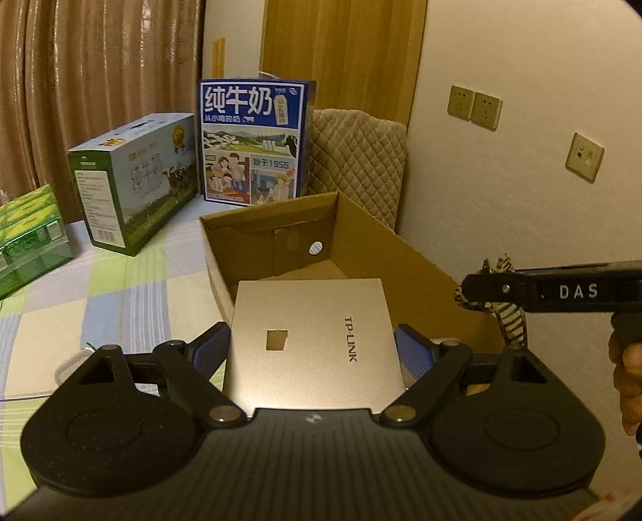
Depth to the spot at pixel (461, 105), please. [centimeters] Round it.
It's roughly 68cm from the lens.
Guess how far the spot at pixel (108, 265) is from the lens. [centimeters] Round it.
Estimated at 45cm.
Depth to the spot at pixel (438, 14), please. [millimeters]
Estimated at 612mm.
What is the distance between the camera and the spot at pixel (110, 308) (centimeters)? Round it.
The spot at pixel (110, 308) sits about 37cm away.
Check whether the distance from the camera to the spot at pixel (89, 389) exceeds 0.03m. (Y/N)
Y
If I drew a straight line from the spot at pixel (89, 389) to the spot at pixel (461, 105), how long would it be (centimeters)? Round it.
~90cm
